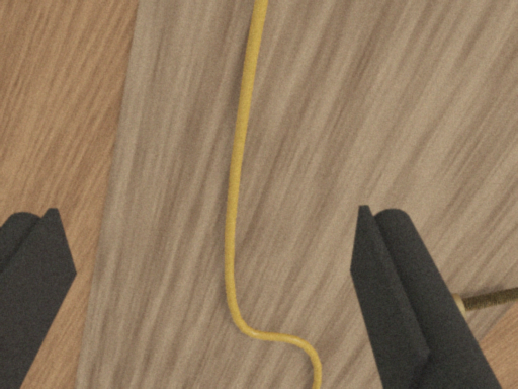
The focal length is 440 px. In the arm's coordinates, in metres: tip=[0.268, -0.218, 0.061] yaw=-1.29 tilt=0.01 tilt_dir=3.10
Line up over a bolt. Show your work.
Bolt: pixel (486, 300)
Spot straight below the gripper: (230, 95)
Gap right in the picture ≈ 0.138 m
Gap up in the picture ≈ -0.116 m
Picture right, in the arm's axes = (cos(yaw), sin(yaw)) = (cos(-1.29), sin(-1.29)) = (0.277, -0.961)
Picture up, in the arm's axes = (-sin(yaw), cos(yaw)) = (0.961, 0.277)
Move = gap right * picture right + gap up * picture up = 0.138 * (0.277, -0.961) + (-0.116) * (0.961, 0.277) = (-0.073, -0.165) m
Target = tip + move = (0.268, -0.218) + (-0.073, -0.165) = (0.195, -0.383) m
Length of the move = sqrt((-0.073)^2 + (-0.165)^2) = 0.180 m
Lined up already (within 0.02 m)? 0.180 >= 0.02, so no
